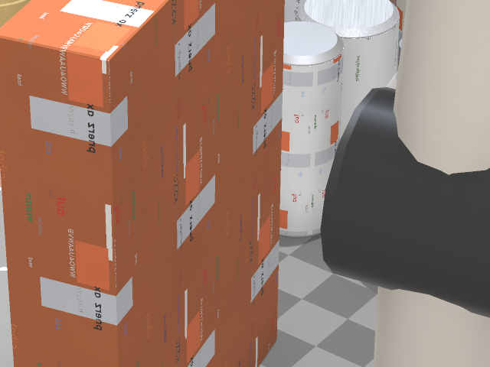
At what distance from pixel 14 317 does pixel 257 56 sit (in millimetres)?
193

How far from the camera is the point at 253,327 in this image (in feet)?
3.63

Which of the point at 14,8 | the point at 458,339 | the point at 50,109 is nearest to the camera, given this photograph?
the point at 50,109

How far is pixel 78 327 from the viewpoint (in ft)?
3.01

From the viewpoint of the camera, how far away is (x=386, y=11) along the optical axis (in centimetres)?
124.9

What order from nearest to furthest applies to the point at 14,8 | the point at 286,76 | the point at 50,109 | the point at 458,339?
the point at 50,109, the point at 458,339, the point at 286,76, the point at 14,8

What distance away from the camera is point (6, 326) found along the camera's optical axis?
1.07 metres

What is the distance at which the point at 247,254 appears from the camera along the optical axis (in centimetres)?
106.6

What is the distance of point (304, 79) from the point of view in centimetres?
117.6

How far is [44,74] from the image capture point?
0.85 meters

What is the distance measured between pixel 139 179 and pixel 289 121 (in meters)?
0.31

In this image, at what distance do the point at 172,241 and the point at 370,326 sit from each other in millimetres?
247

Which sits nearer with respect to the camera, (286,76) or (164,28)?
(164,28)

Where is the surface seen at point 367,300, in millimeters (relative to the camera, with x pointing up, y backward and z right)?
(-72, -1188, 75)

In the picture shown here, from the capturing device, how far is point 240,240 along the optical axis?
3.439 ft

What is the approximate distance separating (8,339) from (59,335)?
0.524 feet

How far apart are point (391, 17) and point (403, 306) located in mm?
353

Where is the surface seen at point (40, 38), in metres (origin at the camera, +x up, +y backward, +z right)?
(0.063, -0.846, -0.090)

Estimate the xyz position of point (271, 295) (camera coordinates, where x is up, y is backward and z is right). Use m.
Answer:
(-0.065, -1.123, 0.015)

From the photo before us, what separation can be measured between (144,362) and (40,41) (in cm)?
18.9

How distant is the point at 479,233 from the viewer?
878mm

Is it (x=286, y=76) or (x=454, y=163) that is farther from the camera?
(x=286, y=76)
